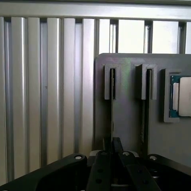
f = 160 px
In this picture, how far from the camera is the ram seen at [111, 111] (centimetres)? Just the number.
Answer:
16
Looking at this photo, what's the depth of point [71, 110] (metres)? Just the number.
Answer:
0.18
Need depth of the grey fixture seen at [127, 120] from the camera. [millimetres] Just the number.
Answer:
176
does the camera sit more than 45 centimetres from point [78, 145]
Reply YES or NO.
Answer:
NO
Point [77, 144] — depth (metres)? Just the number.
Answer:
0.19
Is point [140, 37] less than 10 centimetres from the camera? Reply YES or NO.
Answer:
NO
